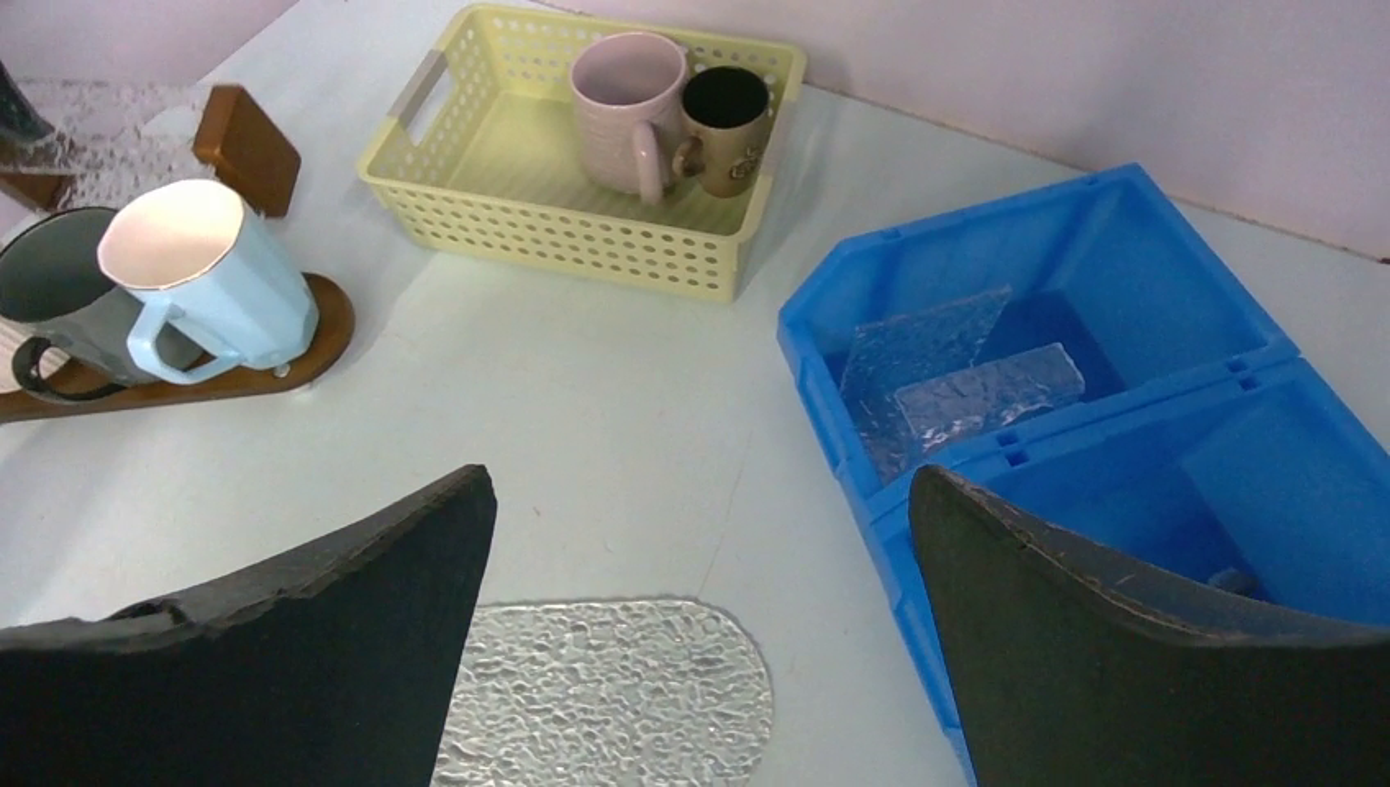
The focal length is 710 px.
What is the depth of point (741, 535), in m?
0.45
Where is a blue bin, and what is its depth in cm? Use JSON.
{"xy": [1208, 454], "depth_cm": 42.9}
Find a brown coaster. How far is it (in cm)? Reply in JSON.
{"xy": [238, 384], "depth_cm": 48.9}
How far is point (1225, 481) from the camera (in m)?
0.42
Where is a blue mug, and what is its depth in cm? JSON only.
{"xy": [190, 253], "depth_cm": 42.5}
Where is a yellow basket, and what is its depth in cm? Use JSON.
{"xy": [576, 222], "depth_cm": 48.3}
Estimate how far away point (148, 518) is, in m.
0.47
